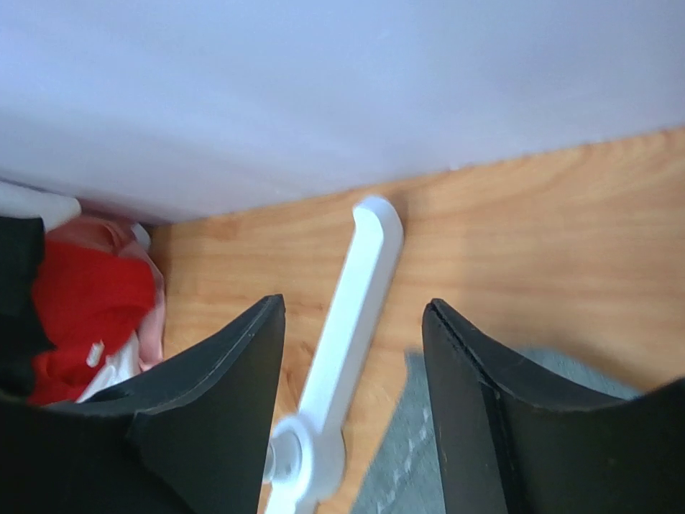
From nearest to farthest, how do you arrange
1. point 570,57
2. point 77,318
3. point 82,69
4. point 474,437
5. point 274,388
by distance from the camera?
point 474,437 → point 274,388 → point 570,57 → point 82,69 → point 77,318

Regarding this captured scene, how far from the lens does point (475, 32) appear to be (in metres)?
0.164

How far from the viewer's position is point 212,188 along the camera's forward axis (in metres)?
0.424

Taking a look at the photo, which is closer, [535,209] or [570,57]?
[570,57]

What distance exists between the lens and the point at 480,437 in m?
0.079

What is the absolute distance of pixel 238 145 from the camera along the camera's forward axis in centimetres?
31.0

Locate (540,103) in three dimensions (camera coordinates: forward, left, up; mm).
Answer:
(200, -87, 67)

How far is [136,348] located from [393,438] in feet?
1.401

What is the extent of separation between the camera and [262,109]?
0.250 m

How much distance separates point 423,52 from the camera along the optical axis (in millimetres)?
180

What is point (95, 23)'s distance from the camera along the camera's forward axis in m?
0.195

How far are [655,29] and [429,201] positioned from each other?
0.534ft

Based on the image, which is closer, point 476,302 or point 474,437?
point 474,437

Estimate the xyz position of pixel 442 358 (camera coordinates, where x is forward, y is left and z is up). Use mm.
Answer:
(112, -24, -25)

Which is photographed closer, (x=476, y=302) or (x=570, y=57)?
(x=570, y=57)

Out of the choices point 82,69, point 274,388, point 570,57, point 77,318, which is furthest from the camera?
point 77,318

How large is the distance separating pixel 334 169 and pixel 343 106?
9.3 centimetres

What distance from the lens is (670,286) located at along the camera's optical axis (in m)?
0.188

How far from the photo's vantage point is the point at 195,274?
55.6 centimetres

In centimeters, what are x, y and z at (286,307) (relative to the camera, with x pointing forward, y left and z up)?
(39.8, 4.7, -4.3)

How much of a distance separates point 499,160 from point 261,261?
9.97 inches

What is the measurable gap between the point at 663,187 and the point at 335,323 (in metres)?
0.201

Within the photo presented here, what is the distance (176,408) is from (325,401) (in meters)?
0.254
